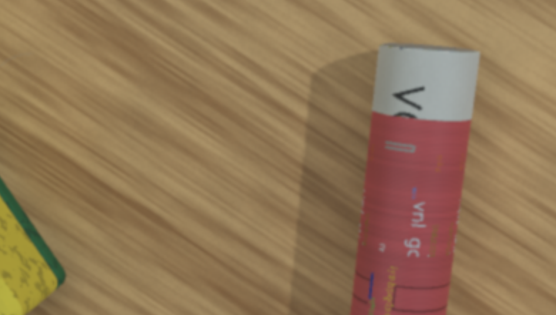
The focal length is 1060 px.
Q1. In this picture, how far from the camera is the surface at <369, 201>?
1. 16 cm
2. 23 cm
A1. 2

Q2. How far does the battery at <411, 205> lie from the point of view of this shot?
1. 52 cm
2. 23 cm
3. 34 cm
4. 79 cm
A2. 2

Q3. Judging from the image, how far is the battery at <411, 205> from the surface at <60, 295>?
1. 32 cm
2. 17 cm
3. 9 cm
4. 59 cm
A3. 3

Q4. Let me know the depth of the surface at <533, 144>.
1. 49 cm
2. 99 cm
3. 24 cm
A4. 3

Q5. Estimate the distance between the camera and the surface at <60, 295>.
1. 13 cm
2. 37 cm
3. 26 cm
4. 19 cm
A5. 3

